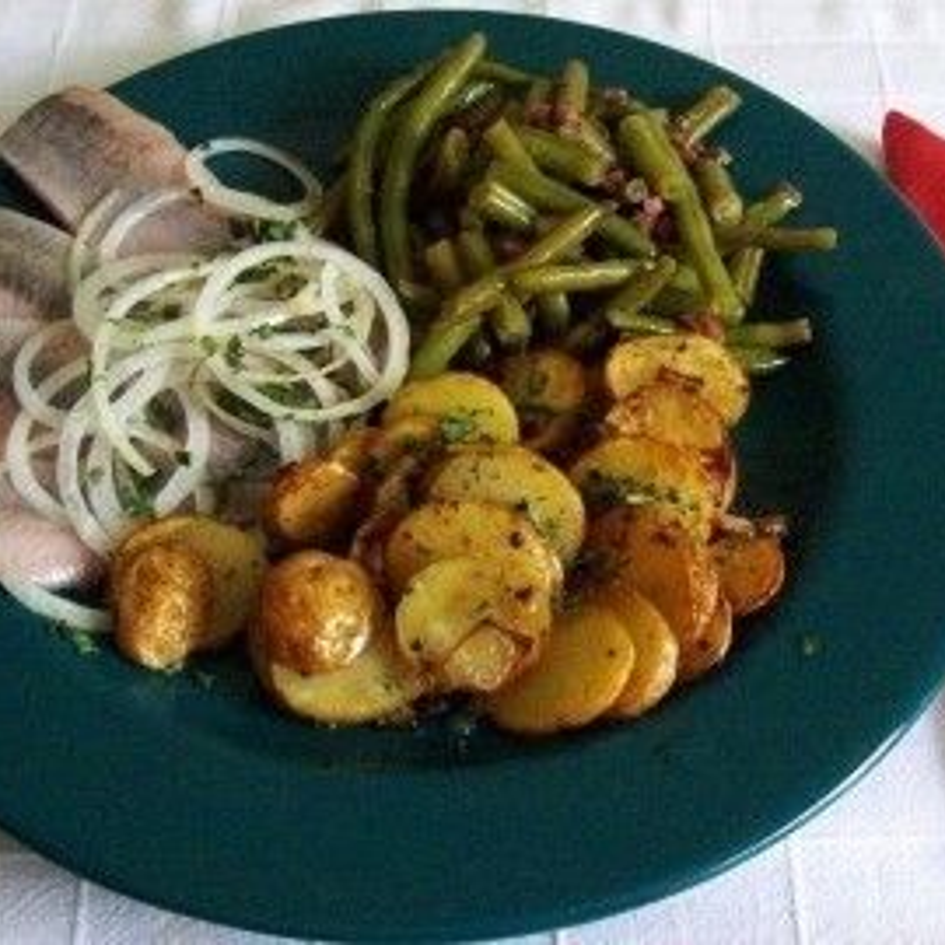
the green bean at column 411, row 148 range from camera (cm):
67
point-to-point distance the cooked green bean pile at column 558, row 215–the green bean at column 411, row 148 (cm):
5
depth at the cooked green bean pile (cm):
65
real distance the surface at column 267, row 89 to the surface at column 519, row 516 (cm):
19
the surface at column 694, row 617 distance to camera (cm):
57
the surface at column 519, row 516 or the surface at column 771, row 159 in front:
surface at column 519, row 516
lens-to-surface at column 267, row 89 distance (cm):
70
estimated 3D distance, the surface at column 694, row 617 to the surface at column 771, row 159 (cm):
17
